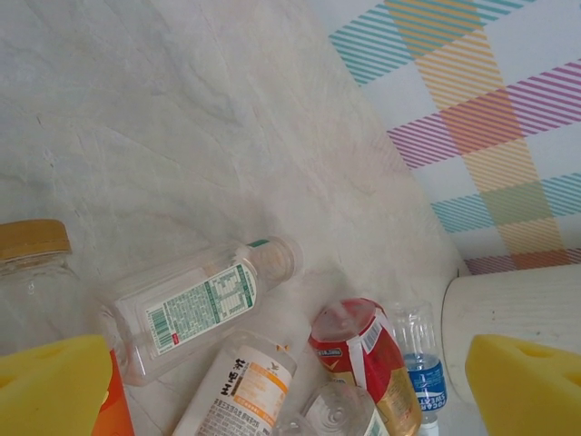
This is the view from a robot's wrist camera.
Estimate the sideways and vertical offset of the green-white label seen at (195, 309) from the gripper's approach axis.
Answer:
5.2 cm to the left, 6.4 cm down
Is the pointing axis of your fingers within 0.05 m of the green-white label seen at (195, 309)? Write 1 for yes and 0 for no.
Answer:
0
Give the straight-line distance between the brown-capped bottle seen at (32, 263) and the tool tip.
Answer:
roughly 14.5 cm
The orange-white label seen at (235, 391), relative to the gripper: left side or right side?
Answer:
left
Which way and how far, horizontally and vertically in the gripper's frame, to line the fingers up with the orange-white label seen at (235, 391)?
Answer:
3.3 cm to the left, 12.8 cm down
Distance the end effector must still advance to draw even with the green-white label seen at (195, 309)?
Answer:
roughly 9.4 cm
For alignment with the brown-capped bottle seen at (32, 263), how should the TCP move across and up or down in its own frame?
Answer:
12.2 cm to the left, 2.1 cm down
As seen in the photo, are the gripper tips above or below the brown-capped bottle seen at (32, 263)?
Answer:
below
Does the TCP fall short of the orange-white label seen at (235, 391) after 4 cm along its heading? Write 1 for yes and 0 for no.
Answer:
1
